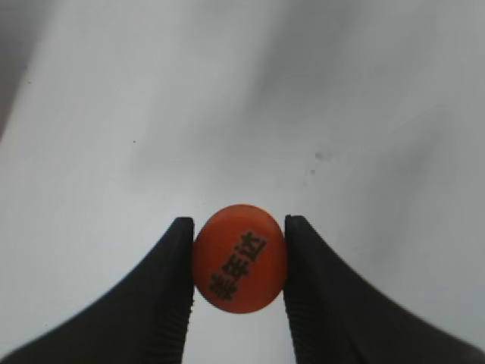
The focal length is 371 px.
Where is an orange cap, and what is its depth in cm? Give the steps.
Pixel: (239, 256)
Edge pixels: (239, 204), (239, 313)
Span in pixels = 313 − 204 = 109 px
Real span ≈ 3.0 cm
Distance = focal length × real span ÷ span in pixels = 371 × 3.0 ÷ 109 = 10.2 cm
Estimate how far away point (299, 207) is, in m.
0.186
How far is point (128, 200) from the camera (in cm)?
18.5
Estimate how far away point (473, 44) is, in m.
0.173
